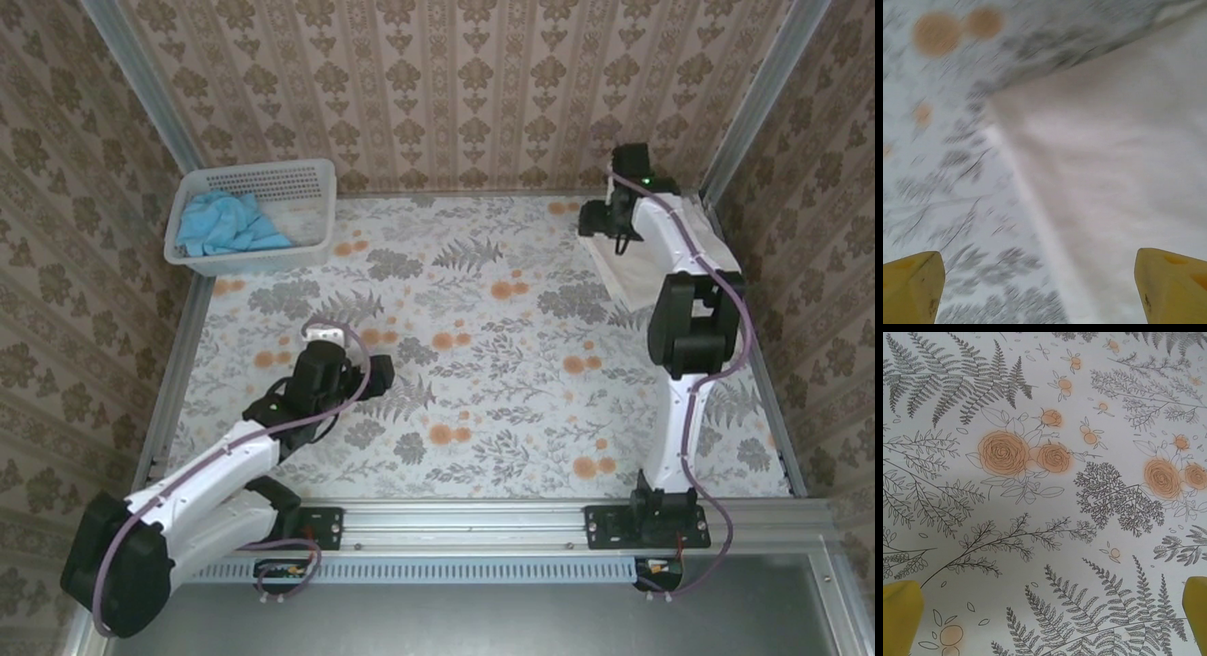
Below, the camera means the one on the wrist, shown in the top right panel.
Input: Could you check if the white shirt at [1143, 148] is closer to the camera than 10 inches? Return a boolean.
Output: True
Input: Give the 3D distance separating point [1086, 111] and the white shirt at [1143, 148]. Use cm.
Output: Roughly 5.3 centimeters.
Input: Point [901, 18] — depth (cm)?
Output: About 21.3 centimeters from the camera.
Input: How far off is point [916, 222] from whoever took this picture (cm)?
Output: The camera is 20.2 centimeters from point [916, 222].
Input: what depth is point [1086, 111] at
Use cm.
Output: Maybe 20.8 centimeters.
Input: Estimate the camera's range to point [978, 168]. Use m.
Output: Its depth is about 0.205 meters.
